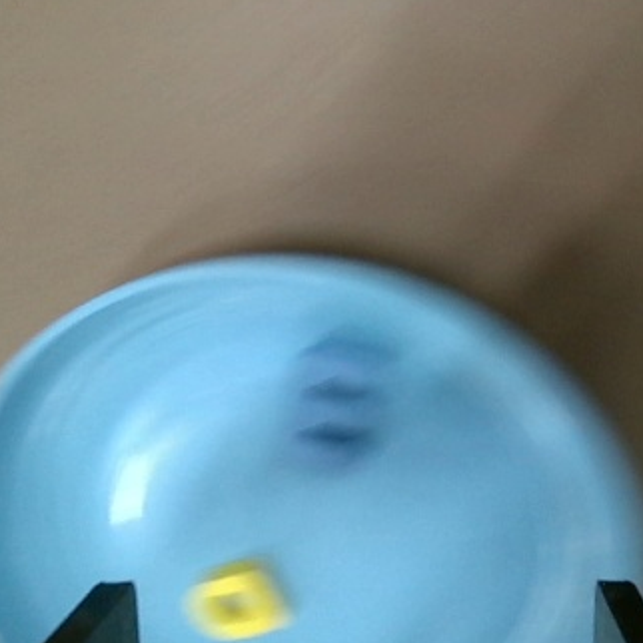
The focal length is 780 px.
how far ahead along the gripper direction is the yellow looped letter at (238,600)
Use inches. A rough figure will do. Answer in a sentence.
In the pointing direction, the distance still to close between the jaws and the yellow looped letter at (238,600) is 3 in.
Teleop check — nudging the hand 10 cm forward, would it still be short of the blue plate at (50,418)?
No
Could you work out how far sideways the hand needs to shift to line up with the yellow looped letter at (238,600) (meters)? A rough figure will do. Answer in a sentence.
The lateral offset of the yellow looped letter at (238,600) from the gripper fingertips is 0.05 m to the left.
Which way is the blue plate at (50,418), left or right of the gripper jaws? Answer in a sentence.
The side of the gripper that the blue plate at (50,418) is on is the left.
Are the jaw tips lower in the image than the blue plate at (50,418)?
Yes.
